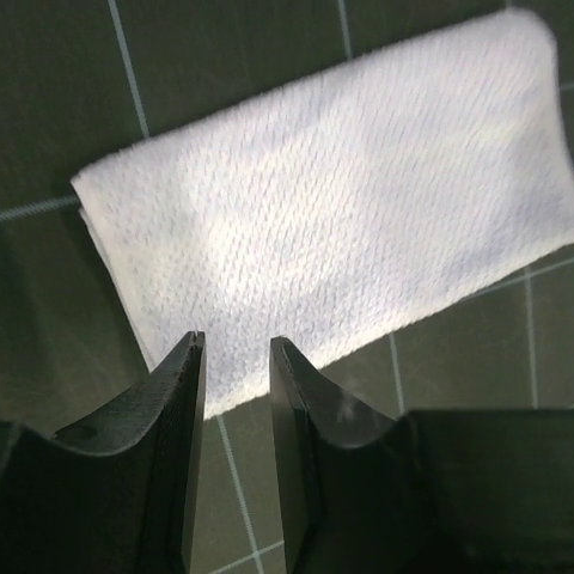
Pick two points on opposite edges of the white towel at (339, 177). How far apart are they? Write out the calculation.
Actual size ≈ 13.5 cm
Edge pixels: (298, 81), (403, 325)
Apparent size = √((403 − 298)² + (325 − 81)²) = 266 px
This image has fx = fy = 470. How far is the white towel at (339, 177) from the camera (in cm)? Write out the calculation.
Distance = focal length × actual size ÷ apparent size = 470 × 13.5 ÷ 266 = 23.9 cm
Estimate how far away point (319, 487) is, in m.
0.060
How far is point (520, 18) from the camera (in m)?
0.235
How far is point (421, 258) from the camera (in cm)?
24.8
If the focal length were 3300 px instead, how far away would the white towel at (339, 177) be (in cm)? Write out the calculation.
Distance = focal length × actual size ÷ apparent size = 3300 × 13.5 ÷ 266 = 167.5 cm
